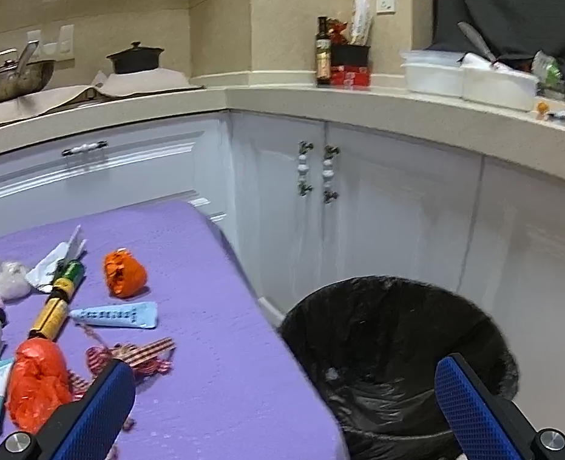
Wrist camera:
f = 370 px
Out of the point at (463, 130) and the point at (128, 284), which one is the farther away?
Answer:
The point at (463, 130).
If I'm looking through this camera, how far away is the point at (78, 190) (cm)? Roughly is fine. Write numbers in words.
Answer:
Eighty-five centimetres.
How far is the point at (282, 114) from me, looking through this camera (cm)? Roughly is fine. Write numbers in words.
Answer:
Eighty-one centimetres.
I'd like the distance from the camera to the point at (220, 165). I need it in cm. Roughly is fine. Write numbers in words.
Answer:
One hundred eight centimetres.
